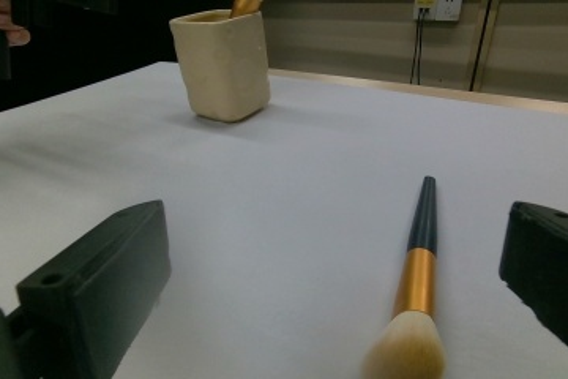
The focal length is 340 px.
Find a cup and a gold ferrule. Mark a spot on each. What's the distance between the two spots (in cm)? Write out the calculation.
Cup: at (220, 43), depth ≈ 34.3 cm
Gold ferrule: at (415, 296), depth ≈ 16.4 cm
Difference in the image plane ≈ 24.0 cm
Depth difference = 34.3 - 16.4 = 17.9 cm
Straight-line distance = √(difference in the image plane² + depth difference²) = √(24.0² + 17.9²) = 29.9 cm
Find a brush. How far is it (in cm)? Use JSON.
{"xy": [406, 356], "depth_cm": 13.5}
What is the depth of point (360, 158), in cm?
31.2
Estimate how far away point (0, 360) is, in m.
0.045
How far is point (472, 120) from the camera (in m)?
0.361
